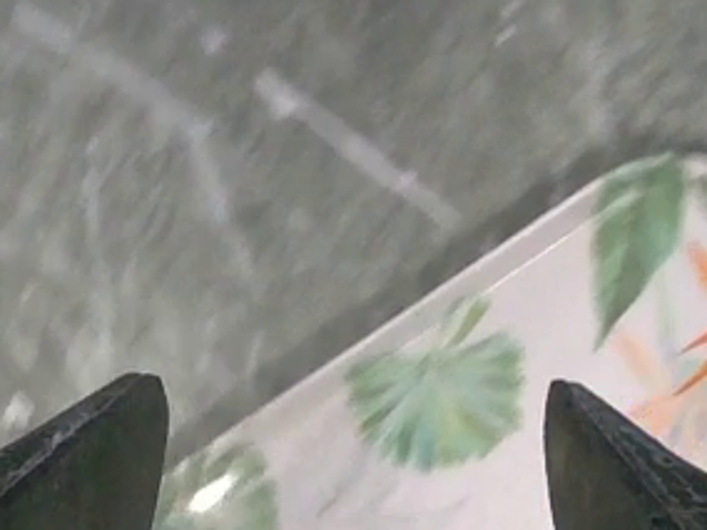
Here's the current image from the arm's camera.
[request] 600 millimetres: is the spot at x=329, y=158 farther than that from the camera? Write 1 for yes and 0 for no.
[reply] 0
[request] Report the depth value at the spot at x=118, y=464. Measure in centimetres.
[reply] 12.4 centimetres
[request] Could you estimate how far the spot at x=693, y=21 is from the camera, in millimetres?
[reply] 361 millimetres
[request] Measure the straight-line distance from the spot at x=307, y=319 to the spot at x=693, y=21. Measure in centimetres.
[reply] 18.8 centimetres
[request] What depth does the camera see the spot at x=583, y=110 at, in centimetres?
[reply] 37.1 centimetres
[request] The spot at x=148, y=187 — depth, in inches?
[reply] 16.1 inches
